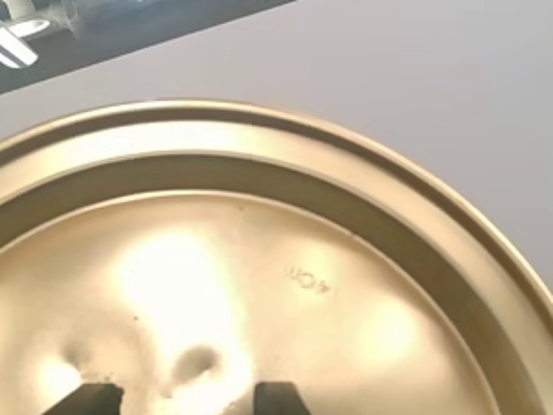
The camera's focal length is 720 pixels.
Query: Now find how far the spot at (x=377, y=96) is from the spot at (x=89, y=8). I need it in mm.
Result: 4323 millimeters
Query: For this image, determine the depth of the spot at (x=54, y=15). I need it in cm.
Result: 423.3 centimeters
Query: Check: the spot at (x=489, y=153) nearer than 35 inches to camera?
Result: Yes
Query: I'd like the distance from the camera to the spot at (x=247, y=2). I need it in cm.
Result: 461.9 centimeters
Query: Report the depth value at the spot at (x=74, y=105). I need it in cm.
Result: 46.0 centimeters
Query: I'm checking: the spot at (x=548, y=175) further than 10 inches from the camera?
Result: Yes
